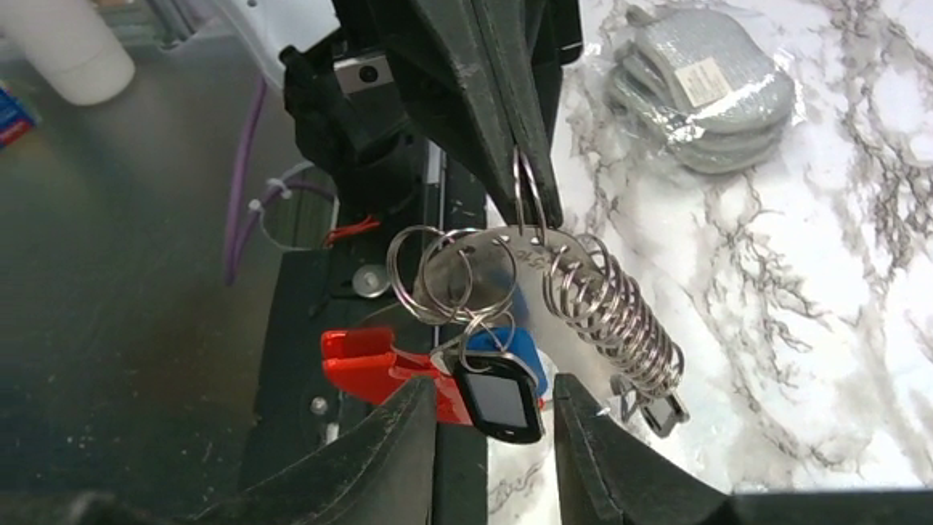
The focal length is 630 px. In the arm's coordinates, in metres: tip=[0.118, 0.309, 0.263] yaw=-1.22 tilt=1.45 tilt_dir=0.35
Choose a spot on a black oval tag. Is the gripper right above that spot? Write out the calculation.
Black oval tag: pixel (500, 403)
Going straight down, the gripper lands at: (492, 388)
Gap right in the picture ≈ 0.003 m
Gap up in the picture ≈ -0.004 m
Picture right, in the arm's axes = (cos(yaw), sin(yaw)) = (cos(-1.22), sin(-1.22)) = (0.344, -0.939)
Picture up, in the arm's axes = (-sin(yaw), cos(yaw)) = (0.939, 0.344)
Move = gap right × picture right + gap up × picture up = 0.003 × (0.344, -0.939) + (-0.004) × (0.939, 0.344) = (-0.003, -0.004) m
Goal = tip + move = (0.118, 0.309) + (-0.003, -0.004) = (0.115, 0.305) m
Distance to move = √((-0.003)² + (-0.004)²) = 0.005 m
Lined up (within 0.02 m)? 0.005 < 0.02, so yes
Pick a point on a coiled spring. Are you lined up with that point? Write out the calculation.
Coiled spring: pixel (611, 320)
Going straight down, the gripper lands at: (492, 388)
Gap right in the picture ≈ 0.030 m
Gap up in the picture ≈ 0.017 m
Picture right, in the arm's axes = (cos(yaw), sin(yaw)) = (cos(-1.22), sin(-1.22)) = (0.344, -0.939)
Picture up, in the arm's axes = (-sin(yaw), cos(yaw)) = (0.939, 0.344)
Move = gap right × picture right + gap up × picture up = 0.030 × (0.344, -0.939) + 0.017 × (0.939, 0.344) = (0.026, -0.022) m
Goal = tip + move = (0.118, 0.309) + (0.026, -0.022) = (0.144, 0.287) m
Distance to move = √(0.026² + (-0.022)²) = 0.034 m
Lined up (within 0.02 m)? 0.034 ≥ 0.02, so no
